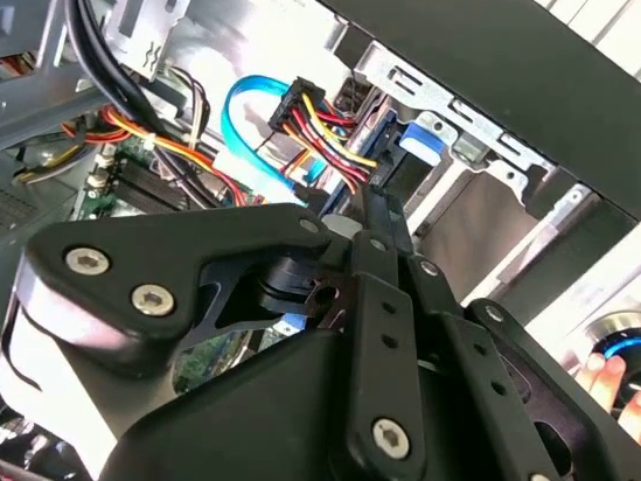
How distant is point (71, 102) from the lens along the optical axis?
27.9 centimetres

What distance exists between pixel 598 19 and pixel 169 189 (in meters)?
0.321

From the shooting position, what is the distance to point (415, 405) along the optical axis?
0.071m

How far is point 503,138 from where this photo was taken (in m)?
0.164

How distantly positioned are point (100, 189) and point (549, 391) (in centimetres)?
35.1

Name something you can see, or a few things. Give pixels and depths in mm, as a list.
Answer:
- red-and-yellow power plug [307,111]: 192 mm

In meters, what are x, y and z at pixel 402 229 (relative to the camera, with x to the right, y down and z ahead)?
(0.026, -0.004, 0.146)

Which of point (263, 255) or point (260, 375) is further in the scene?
point (263, 255)

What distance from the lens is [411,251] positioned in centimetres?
13.6

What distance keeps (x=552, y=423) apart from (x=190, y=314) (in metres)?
0.081

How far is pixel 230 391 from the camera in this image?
0.224 ft

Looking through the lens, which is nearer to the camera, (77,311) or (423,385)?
(77,311)

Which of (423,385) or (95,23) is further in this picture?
(95,23)

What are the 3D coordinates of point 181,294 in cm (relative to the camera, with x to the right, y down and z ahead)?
(-2.3, 0.9, 7.7)

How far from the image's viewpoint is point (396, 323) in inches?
3.49

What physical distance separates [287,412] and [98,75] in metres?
0.216

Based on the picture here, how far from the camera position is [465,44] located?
0.147m

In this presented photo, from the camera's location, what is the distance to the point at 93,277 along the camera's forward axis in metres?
0.072
